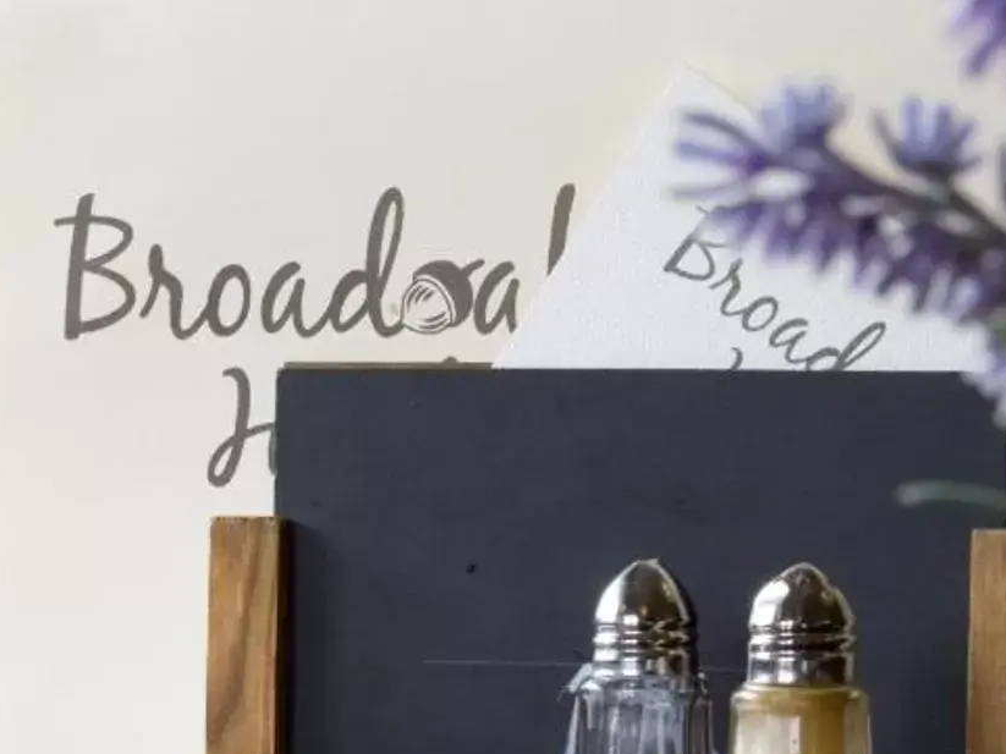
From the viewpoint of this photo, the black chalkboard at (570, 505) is 133.5 centimeters away.
